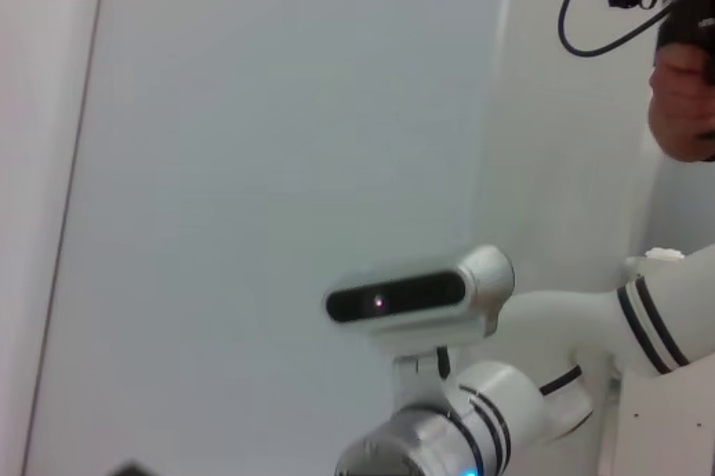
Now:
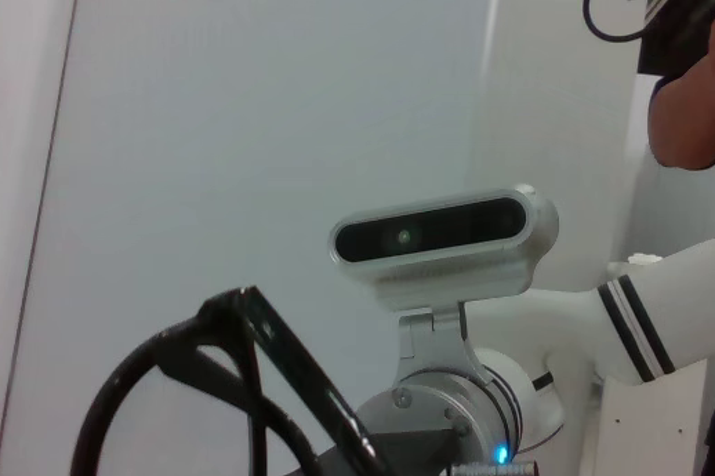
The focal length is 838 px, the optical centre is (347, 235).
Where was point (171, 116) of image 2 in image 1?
[190, 122]
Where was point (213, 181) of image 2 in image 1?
[231, 184]
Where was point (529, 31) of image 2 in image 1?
[543, 28]
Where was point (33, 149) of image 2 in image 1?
[58, 156]
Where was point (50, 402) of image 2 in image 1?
[76, 400]
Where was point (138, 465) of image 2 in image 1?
[162, 461]
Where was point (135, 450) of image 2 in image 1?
[159, 446]
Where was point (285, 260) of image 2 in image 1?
[301, 260]
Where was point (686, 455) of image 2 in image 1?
[705, 450]
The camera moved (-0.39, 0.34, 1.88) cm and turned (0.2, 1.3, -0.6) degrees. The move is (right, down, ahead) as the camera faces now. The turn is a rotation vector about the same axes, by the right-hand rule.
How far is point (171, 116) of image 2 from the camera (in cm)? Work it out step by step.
In image 1: (190, 122)
Lens distortion: small
With the camera's turn undone = (190, 122) rotated by (-0.2, -1.3, 0.6) degrees = (171, 123)
Disparity in y = 123 − 116 = 7 px, too small to triangulate
Depth ≈ 78.3 cm
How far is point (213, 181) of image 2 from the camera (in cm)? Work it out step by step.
In image 1: (231, 184)
Lens distortion: small
With the camera's turn undone = (231, 184) rotated by (-0.2, -1.3, 0.6) degrees = (212, 185)
Disparity in y = 185 − 181 = 4 px, too small to triangulate
Depth ≈ 77.5 cm
